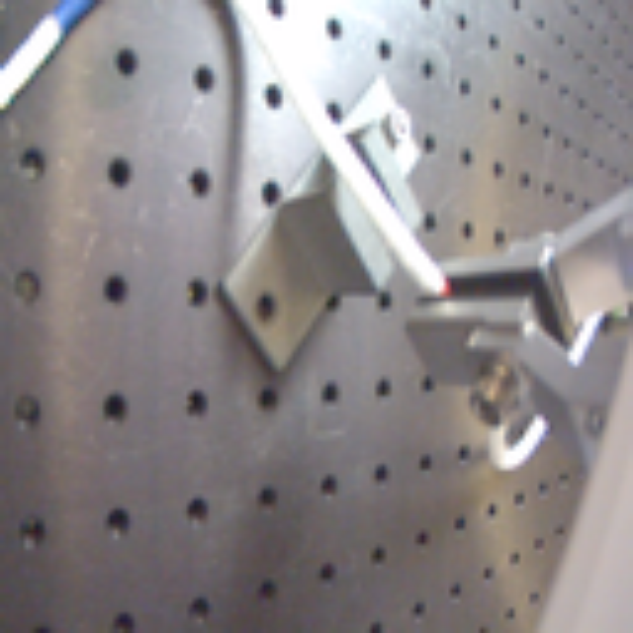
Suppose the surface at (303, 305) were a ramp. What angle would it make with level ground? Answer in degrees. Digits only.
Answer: 2
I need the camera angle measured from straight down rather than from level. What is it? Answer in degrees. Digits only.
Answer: 35
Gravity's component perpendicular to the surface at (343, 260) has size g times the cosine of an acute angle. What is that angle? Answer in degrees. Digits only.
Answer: 88
